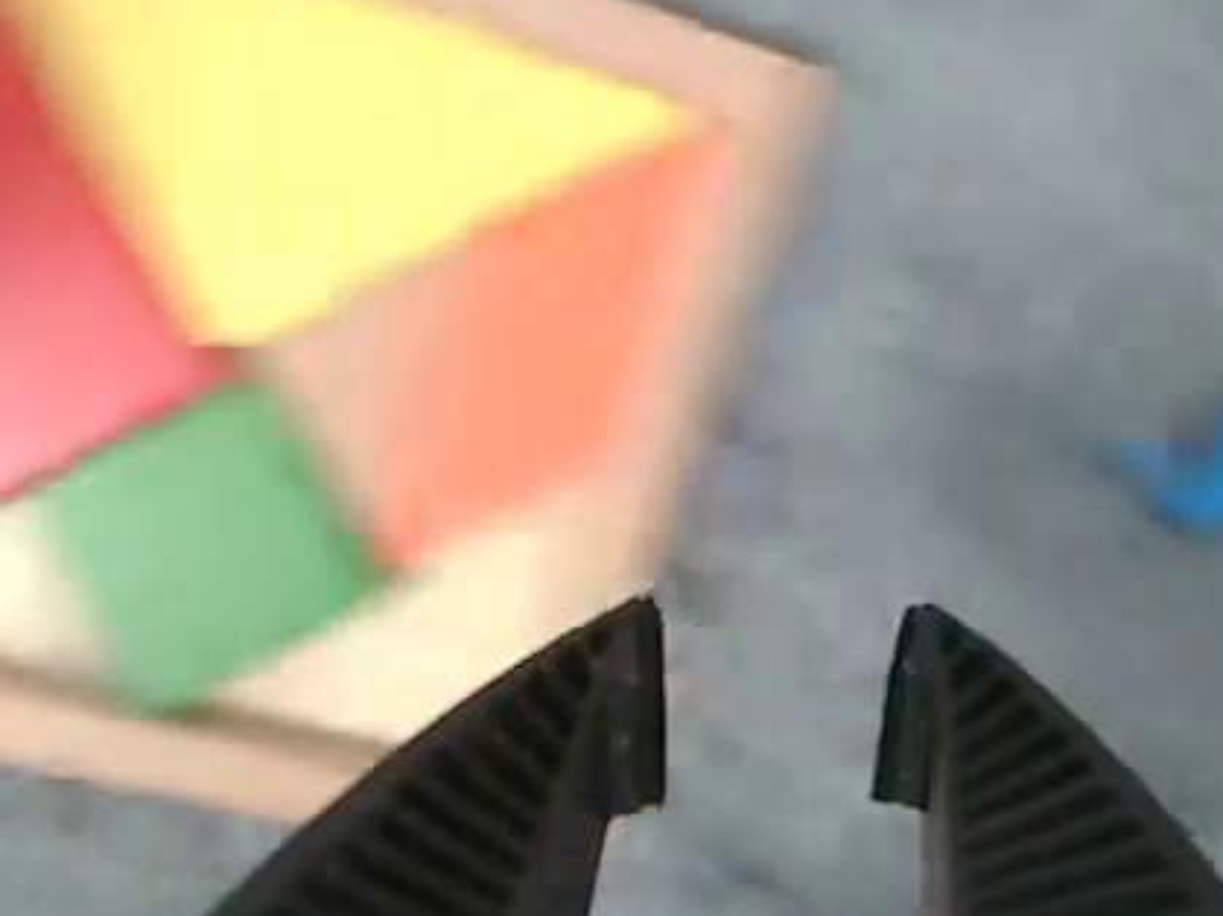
In normalised coordinates running from -1 at the right edge to +1 at the left edge, is the yellow triangle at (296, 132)'s horizontal coordinate positive or negative? -> Positive
If every pixel's y were replaced by height minus y, which side would the yellow triangle land on, right or left? -> Left
If a printer prints this photo starting from its bottom edge, which of the green square or the yellow triangle gets printed first? -> The green square
Would the green square have a bigger row number than the yellow triangle in an image array where row 0 is the top? -> Yes
